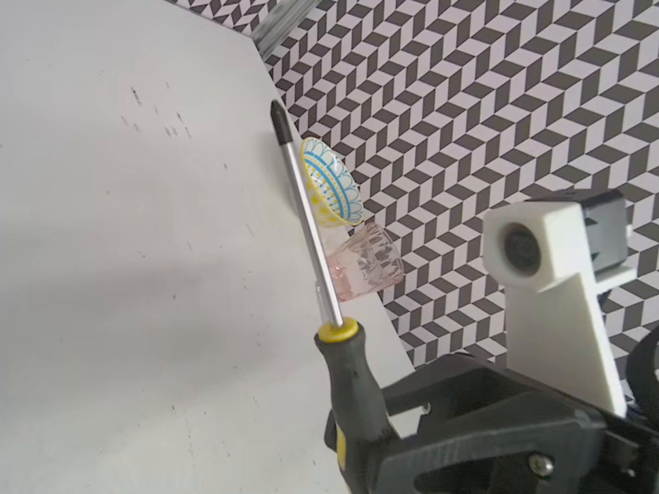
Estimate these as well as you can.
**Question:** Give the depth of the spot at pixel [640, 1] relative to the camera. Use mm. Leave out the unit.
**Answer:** 612

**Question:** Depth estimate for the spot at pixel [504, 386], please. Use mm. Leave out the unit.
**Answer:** 217

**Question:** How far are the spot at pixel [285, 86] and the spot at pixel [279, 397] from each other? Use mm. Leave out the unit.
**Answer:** 543

